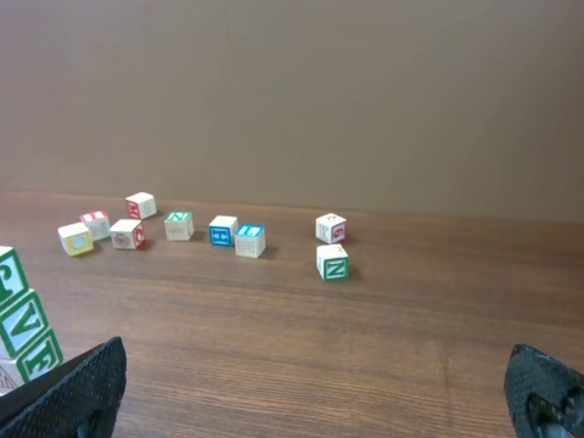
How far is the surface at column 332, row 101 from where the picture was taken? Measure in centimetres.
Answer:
56.5 centimetres
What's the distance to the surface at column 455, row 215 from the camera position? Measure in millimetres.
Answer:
602 millimetres
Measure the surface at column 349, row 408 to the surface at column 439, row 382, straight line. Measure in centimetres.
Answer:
8.0 centimetres
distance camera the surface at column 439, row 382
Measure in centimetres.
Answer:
31.6 centimetres
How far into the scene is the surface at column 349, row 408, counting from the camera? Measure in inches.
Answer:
11.8 inches
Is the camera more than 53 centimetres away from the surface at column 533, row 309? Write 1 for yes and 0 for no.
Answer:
0
